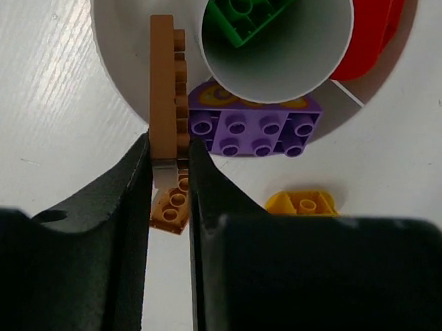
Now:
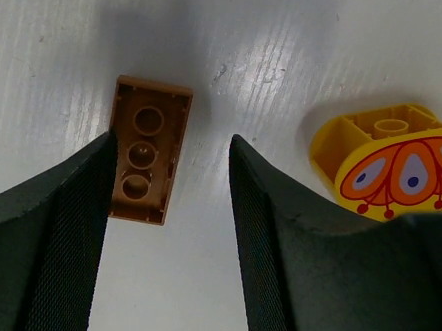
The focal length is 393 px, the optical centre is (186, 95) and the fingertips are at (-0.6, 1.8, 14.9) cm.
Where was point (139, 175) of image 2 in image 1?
[174, 210]
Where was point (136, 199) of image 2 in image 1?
[169, 220]
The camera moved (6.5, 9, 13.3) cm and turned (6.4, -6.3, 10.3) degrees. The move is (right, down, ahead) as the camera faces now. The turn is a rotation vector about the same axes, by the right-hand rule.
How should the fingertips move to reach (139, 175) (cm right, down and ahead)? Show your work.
In image 1: (174, 210)
Lens distortion: small
Corrected for the turn = (174, 210) rotated by (-6.4, 6.3, -10.3) degrees = (243, 256)
Parallax in x = 243 - 139 = 104 px
Pixels from centre = 243 - 186 = 57 px
Depth = (focal length * move right - pixels from centre * move ahead) / parallax = (393 * 6.5 - 57 * 13.3) / 104 = (2554.5 - 758.1) / 104 = 1796.4 / 104 = 17.3 cm
Right of the camera = (x - centre x) * depth / focal length = (139 - 186) * 17.3 / 393 = -2.1 cm
Down from the camera = (y - centre y) * depth / focal length = (175 - 95) * 17.3 / 393 = 3.5 cm
From the fingertips = (right, down, depth) - fingertips = (-2.1, 3.5, 17.3) - (-0.6, 1.8, 14.9) = (-1.5, 1.7, 2.4) cm
Is that point where the fingertips would close? no
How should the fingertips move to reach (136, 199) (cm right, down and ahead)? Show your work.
In image 1: (169, 220)
Lens distortion: small
Corrected for the turn = (169, 220) rotated by (-6.4, 6.3, -10.3) degrees = (240, 268)
Parallax in x = 240 - 136 = 104 px
Pixels from centre = 240 - 186 = 54 px
Depth = (focal length * move right - pixels from centre * move ahead) / parallax = (393 * 6.5 - 54 * 13.3) / 104 = (2554.5 - 718.2) / 104 = 1836.3 / 104 = 17.7 cm
Right of the camera = (x - centre x) * depth / focal length = (136 - 186) * 17.7 / 393 = -2.3 cm
Down from the camera = (y - centre y) * depth / focal length = (199 - 95) * 17.7 / 393 = 4.7 cm
From the fingertips = (right, down, depth) - fingertips = (-2.3, 4.7, 17.7) - (-0.6, 1.8, 14.9) = (-1.7, 2.9, 2.8) cm
Is that point where the fingertips would close? no
